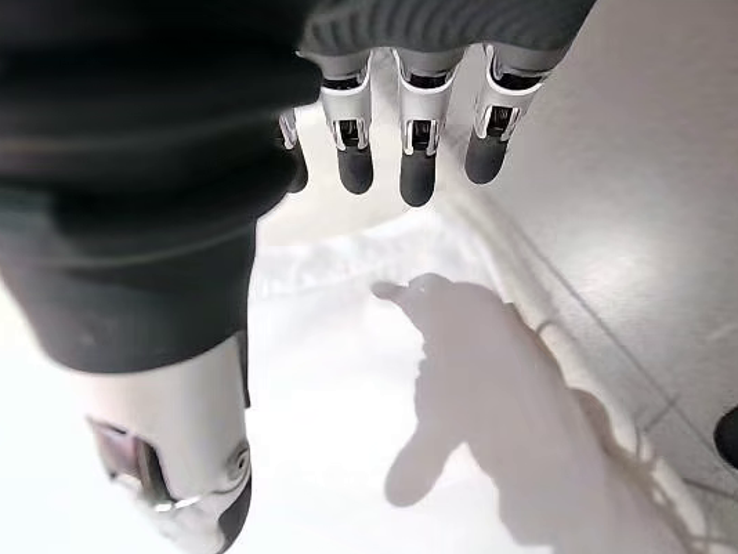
Operator: How far from the camera would you say the spot at (246, 96) is?
Robot: 5.9 centimeters.
Operator: please estimate depth for the spot at (151, 448)
Robot: 9.5 centimeters.
Operator: Estimate how far from the lens the spot at (230, 404) is.
Robot: 10.2 centimeters.
Operator: what depth is the spot at (188, 435) at
Robot: 9.7 centimeters.
Operator: Please tell me the depth of the spot at (213, 24) as seen from the camera.
Robot: 5.4 centimeters.
Operator: Estimate, in the real 3D scene, the distance from the spot at (154, 275) to the spot at (221, 294).
Robot: 1.2 centimeters.
Operator: Distance of the spot at (154, 275) from camera < 15 centimeters?
Robot: Yes.
Operator: From the viewpoint of this shot, is the spot at (221, 294) under 3 centimeters away?
Robot: No.
